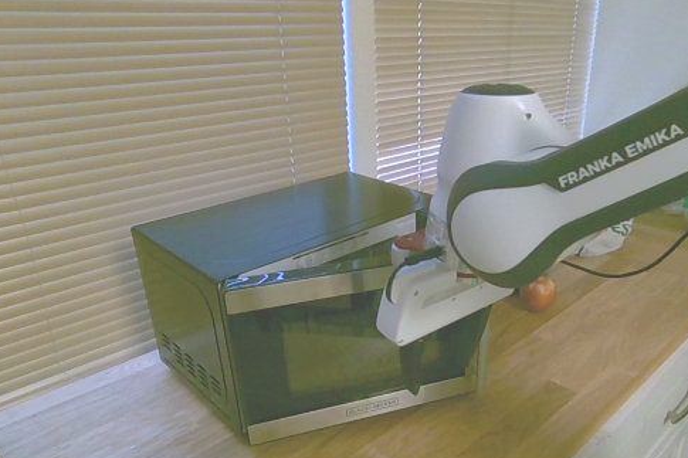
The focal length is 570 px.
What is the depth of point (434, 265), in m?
0.576
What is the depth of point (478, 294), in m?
0.632
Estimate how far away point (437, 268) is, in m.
0.572
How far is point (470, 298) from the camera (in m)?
0.624
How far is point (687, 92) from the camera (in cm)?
33.7
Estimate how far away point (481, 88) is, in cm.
50.7
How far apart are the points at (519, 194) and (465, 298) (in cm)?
23.3
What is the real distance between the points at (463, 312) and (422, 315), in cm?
7.0
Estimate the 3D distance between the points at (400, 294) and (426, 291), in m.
0.028
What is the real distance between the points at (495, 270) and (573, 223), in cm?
7.0
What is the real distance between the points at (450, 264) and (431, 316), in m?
0.061
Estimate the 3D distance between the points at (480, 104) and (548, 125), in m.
0.062
